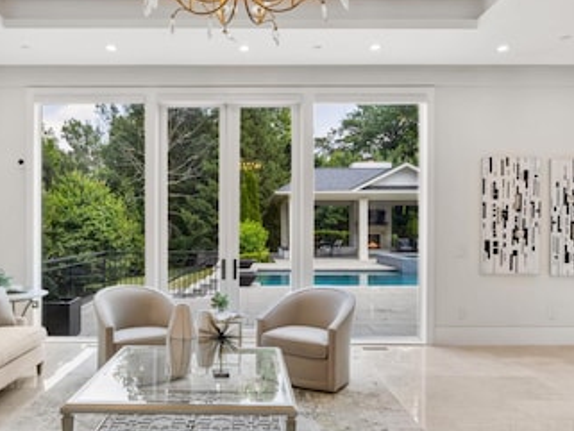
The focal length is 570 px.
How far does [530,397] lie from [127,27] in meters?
4.43

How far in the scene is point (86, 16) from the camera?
4911mm

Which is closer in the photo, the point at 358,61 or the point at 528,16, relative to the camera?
the point at 528,16

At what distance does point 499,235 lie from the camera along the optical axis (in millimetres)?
6417

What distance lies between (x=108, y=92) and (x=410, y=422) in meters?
4.56

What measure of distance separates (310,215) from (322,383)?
7.39 feet

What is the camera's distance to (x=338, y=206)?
641 centimetres

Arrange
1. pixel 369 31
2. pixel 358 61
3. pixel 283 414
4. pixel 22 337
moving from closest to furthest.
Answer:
pixel 283 414 → pixel 22 337 → pixel 369 31 → pixel 358 61

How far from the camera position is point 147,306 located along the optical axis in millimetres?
4905

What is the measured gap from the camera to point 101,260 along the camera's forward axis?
245 inches

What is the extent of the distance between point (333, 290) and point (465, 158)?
2.51 m

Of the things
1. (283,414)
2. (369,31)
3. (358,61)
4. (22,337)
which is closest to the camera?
(283,414)

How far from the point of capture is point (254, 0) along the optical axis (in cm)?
321

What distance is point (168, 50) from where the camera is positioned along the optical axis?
220 inches

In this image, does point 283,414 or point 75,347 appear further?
point 75,347

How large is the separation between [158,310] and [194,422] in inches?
58.9

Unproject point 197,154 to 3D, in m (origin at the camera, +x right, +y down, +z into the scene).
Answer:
(-1.00, -0.66, 6.30)

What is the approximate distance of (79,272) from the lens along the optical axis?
6.26m

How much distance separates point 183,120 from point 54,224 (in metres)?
1.85

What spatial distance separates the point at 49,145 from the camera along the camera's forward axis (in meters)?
6.31

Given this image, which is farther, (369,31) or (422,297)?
(422,297)

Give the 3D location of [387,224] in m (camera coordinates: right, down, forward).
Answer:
(1.12, 0.11, 6.63)

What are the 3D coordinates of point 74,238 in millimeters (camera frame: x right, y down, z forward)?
(-2388, 263, 6267)
